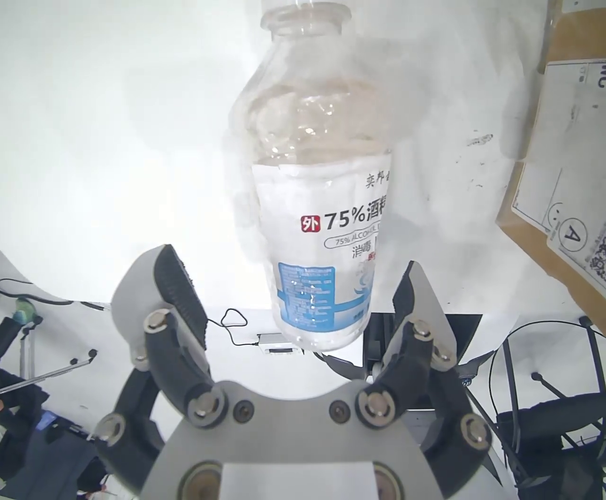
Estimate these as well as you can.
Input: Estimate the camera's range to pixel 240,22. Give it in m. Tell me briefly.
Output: That's 0.098 m.
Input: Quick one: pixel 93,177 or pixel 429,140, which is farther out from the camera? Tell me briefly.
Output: pixel 93,177
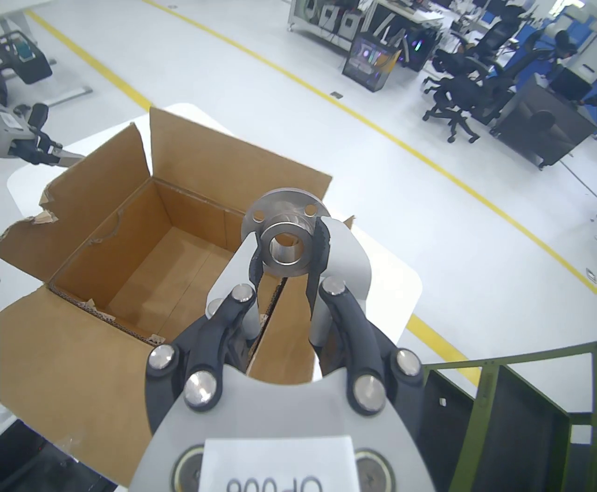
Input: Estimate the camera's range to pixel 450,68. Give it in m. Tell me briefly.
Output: That's 2.374 m.
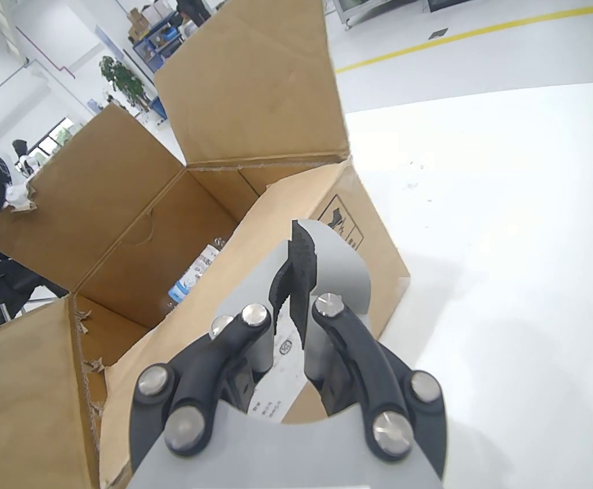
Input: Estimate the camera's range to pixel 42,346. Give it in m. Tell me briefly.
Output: That's 0.223 m.
